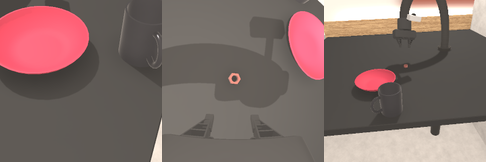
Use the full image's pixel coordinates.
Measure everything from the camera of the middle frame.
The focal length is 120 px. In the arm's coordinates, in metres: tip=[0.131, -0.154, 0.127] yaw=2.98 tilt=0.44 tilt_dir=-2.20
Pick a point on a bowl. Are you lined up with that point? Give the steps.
Bowl: at (310, 44)
Where the gripper would land: (222, 103)
Error right in the picture ≈ 0.230 m
Error up in the picture ≈ 0.148 m
Picture right, in the arm's axes = (cos(yaw), sin(yaw)) = (cos(2.98), sin(2.98)) = (-0.987, 0.161)
Picture up, in the arm's axes = (-sin(yaw), cos(yaw)) = (-0.161, -0.987)
Move = error right × picture right + error up × picture up = 0.230 × (-0.987, 0.161) + 0.148 × (-0.161, -0.987) = (-0.251, -0.109) m
Target = tip + move = (0.131, -0.154) + (-0.251, -0.109) = (-0.120, -0.263) m
Length of the move = √((-0.251)² + (-0.109)²) = 0.274 m
Lined up (within 0.02 m)? 0.274 ≥ 0.02, so no
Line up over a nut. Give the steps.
Nut: at (236, 76)
Where the gripper would land: (222, 103)
Error right in the picture ≈ 0.025 m
Error up in the picture ≈ 0.053 m
Picture right, in the arm's axes = (cos(yaw), sin(yaw)) = (cos(2.98), sin(2.98)) = (-0.987, 0.161)
Picture up, in the arm's axes = (-sin(yaw), cos(yaw)) = (-0.161, -0.987)
Move = error right × picture right + error up × picture up = 0.025 × (-0.987, 0.161) + 0.053 × (-0.161, -0.987) = (-0.033, -0.048) m
Target = tip + move = (0.131, -0.154) + (-0.033, -0.048) = (0.098, -0.202) m
Length of the move = √((-0.033)² + (-0.048)²) = 0.058 m
Lined up before the move (within 0.02 m)? 0.058 ≥ 0.02, so no
